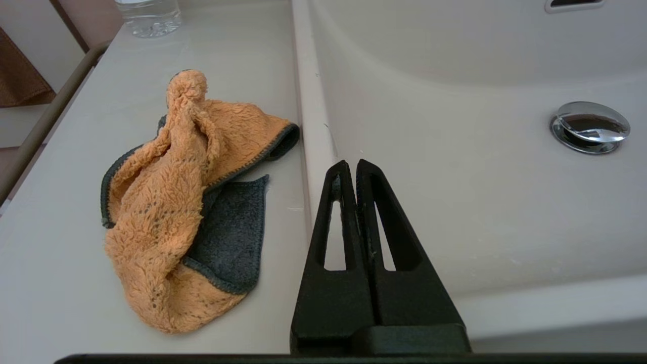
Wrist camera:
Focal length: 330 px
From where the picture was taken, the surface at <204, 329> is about 18.1 centimetres away.
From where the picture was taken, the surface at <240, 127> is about 23.4 centimetres away.
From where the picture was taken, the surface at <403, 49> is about 36.2 centimetres away.
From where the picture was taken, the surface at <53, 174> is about 25.9 centimetres away.
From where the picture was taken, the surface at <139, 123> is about 29.7 centimetres away.
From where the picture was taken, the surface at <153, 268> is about 16.6 centimetres away.
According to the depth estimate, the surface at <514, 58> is 37.3 centimetres from the camera.
